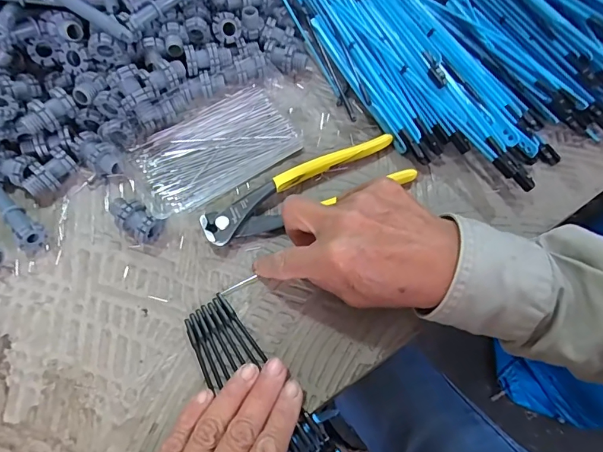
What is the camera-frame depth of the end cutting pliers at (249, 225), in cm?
33.3
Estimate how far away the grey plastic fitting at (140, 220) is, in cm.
31.4
